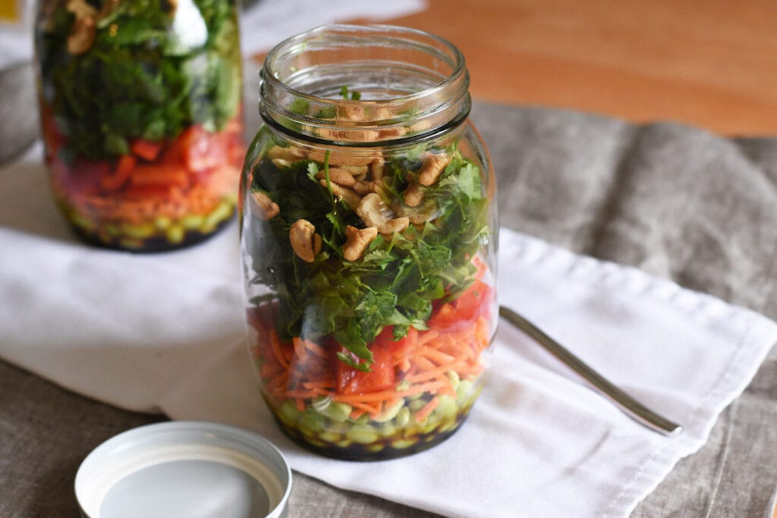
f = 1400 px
How wide is the second mason jar at (368, 240) where the fingers would close on it?
A: 15 centimetres
B: 9 centimetres
Answer: B: 9 centimetres
hey which is further back, the metal fork or the second mason jar at (368, 240)
A: the metal fork
B: the second mason jar
Answer: A: the metal fork
The second mason jar at (368, 240) is how far from the metal fork at (594, 377)?
A: 54 centimetres
B: 15 centimetres
C: 23 centimetres
D: 35 centimetres
Answer: B: 15 centimetres
